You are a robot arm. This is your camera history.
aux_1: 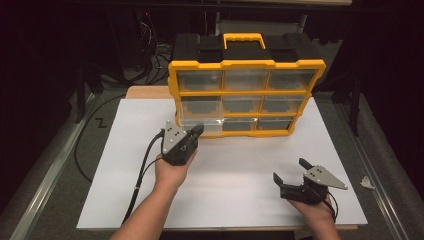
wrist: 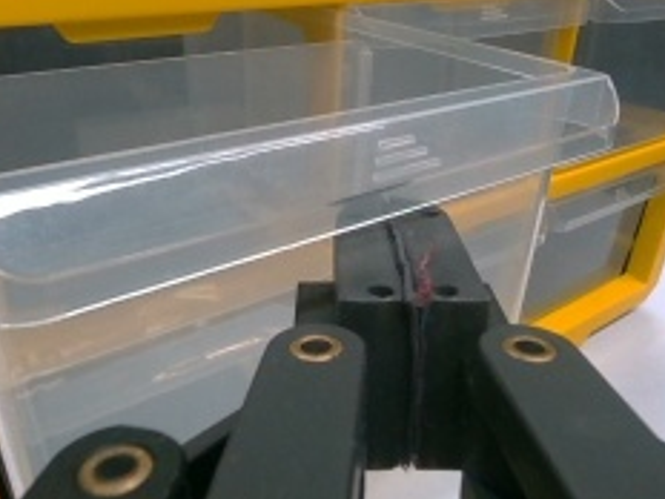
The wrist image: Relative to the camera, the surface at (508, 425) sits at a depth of 6.7 centimeters.
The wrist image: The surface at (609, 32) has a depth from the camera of 26.6 centimeters.
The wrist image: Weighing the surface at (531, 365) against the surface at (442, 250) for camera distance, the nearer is the surface at (531, 365).
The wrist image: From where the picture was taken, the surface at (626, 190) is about 32.8 centimeters away.
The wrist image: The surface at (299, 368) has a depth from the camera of 7.2 centimeters.
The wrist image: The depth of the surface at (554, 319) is 35.4 centimeters.
